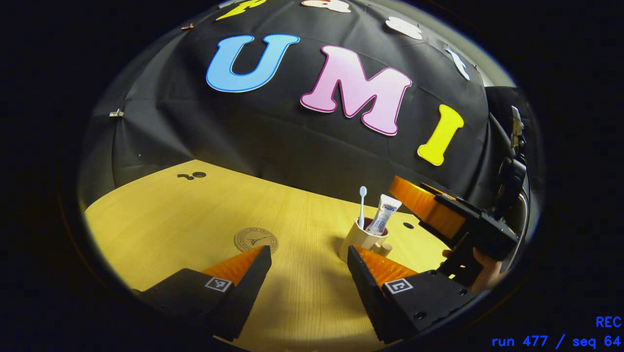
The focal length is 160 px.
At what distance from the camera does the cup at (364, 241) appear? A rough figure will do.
0.24 meters
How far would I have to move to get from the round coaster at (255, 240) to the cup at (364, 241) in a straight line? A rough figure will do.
0.20 meters
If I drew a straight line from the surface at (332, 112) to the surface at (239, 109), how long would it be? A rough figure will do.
0.32 meters
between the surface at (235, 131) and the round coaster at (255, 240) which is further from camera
the surface at (235, 131)
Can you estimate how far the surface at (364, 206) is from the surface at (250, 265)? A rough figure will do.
0.60 meters
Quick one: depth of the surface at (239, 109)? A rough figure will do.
0.45 meters
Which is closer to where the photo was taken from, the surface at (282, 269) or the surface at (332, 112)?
the surface at (282, 269)
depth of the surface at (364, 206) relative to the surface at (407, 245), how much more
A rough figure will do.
0.25 meters
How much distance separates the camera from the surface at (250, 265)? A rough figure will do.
0.10 meters
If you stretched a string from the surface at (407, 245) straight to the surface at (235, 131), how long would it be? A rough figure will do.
0.73 meters
